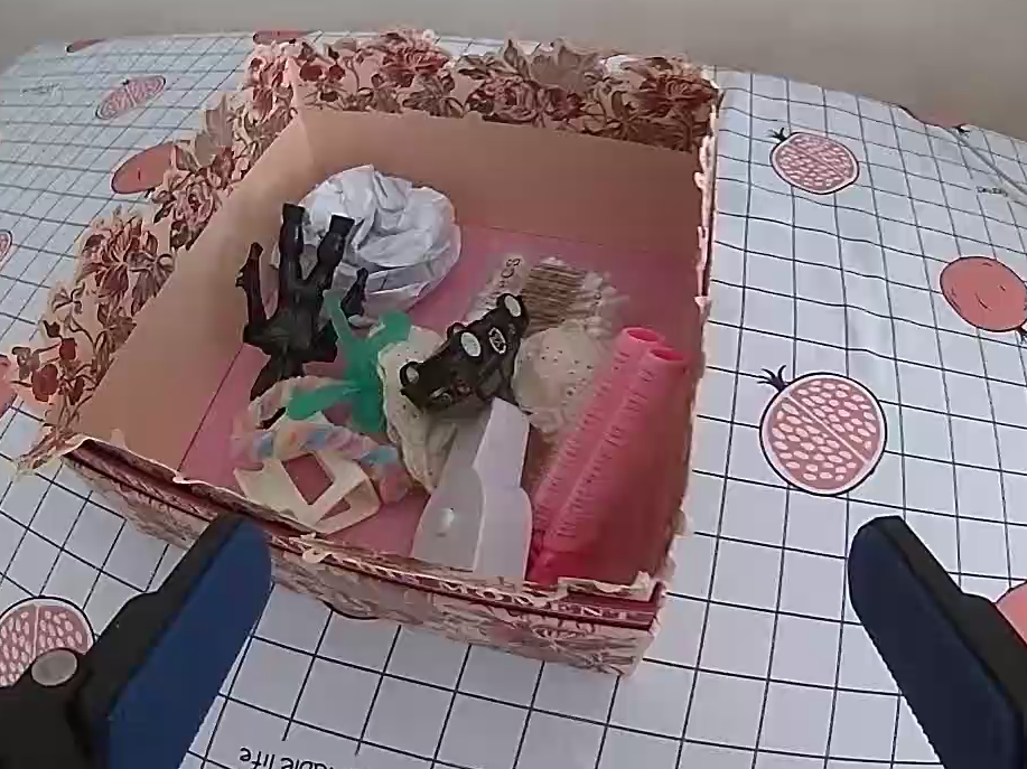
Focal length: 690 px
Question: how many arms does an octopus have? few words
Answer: Eight arms

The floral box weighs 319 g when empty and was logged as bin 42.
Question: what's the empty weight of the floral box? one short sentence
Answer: The floral box weighs 319 g when empty.

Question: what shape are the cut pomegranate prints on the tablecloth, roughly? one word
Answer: Round

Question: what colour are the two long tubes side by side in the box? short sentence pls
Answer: The two tubes are pink.

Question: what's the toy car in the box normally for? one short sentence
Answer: It's for children to play with.

Question: Report the point-to-point distance between the black toy car at x=468, y=360 and the floral cardboard box at x=379, y=81.
Answer: 16.9 cm

